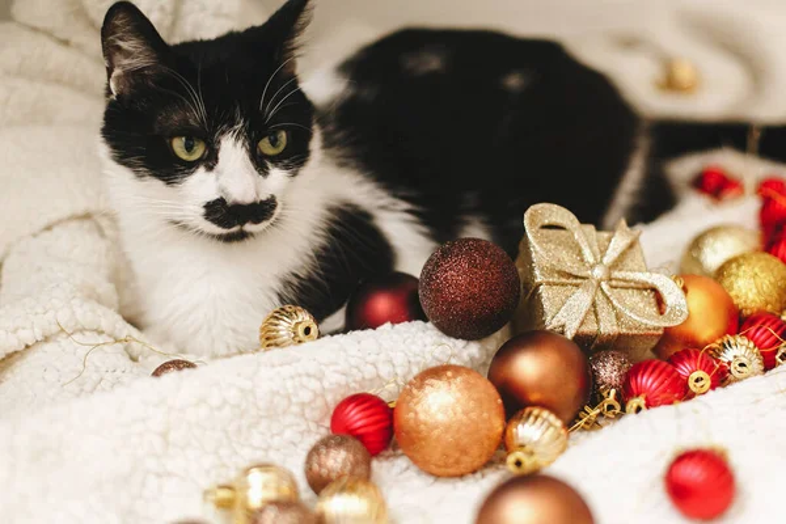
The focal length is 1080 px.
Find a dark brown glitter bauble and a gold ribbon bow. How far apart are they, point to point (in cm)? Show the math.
Dark brown glitter bauble: at (469, 288), depth ≈ 52.5 cm
Gold ribbon bow: at (598, 277), depth ≈ 56.6 cm
Difference across the image ≈ 7.1 cm
Depth difference = 56.6 − 52.5 = 4.1 cm
Total distance = √(difference across the image² + depth difference²) = √(7.1² + 4.1²) = 8.2 cm
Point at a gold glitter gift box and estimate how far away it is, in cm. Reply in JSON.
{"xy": [592, 284], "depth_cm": 56.3}
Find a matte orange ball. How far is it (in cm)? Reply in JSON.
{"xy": [542, 374], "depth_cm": 50.4}
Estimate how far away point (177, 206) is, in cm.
58.3
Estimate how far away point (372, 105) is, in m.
0.703
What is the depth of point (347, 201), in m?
0.671
